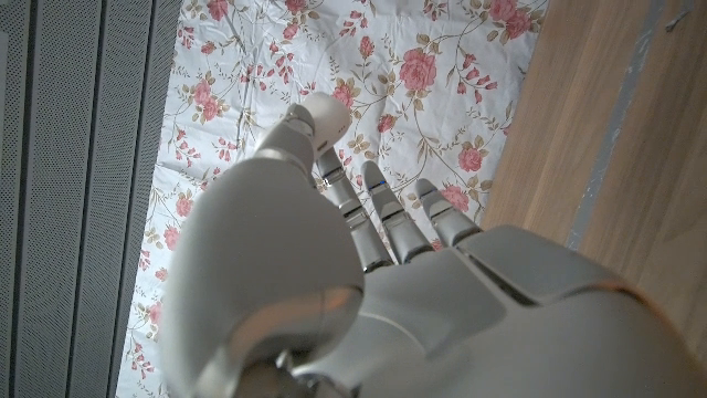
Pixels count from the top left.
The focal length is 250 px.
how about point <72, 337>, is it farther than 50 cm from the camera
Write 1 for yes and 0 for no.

1

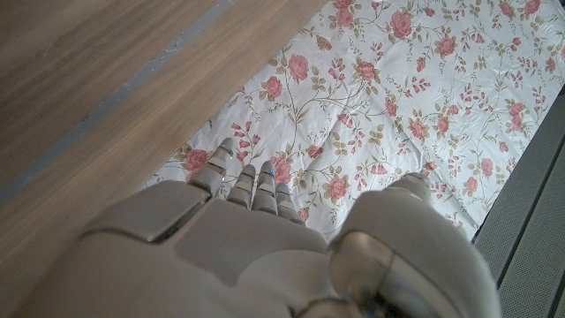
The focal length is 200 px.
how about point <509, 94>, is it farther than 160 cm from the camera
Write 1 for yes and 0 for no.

0

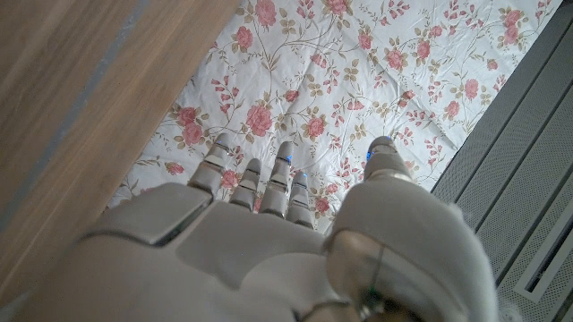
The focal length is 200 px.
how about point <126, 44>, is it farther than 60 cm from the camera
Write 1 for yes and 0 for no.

0

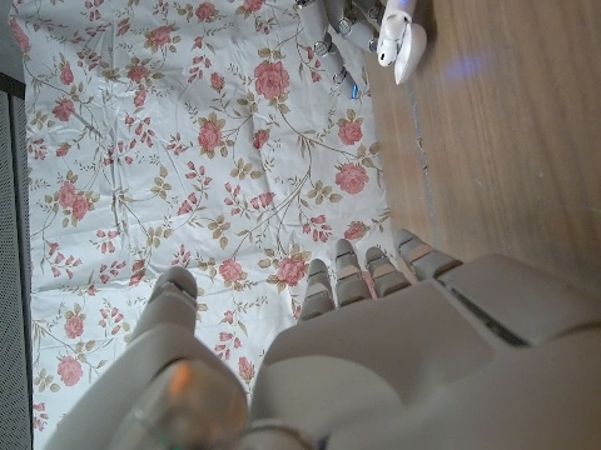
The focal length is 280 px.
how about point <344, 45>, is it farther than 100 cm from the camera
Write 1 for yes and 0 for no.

0

